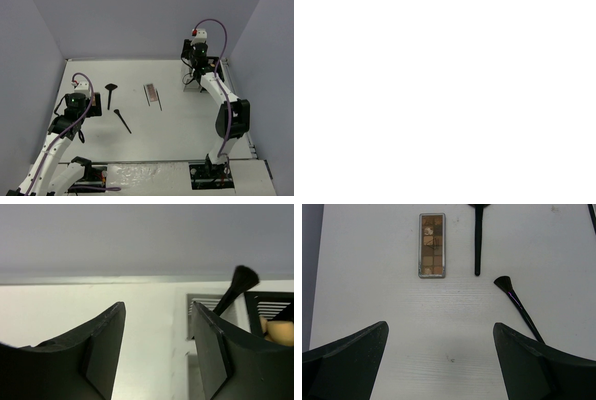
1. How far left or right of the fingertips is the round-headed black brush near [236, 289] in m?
Right 0.114 m
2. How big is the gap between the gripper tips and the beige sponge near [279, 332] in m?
0.258 m
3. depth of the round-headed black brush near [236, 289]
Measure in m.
0.294 m
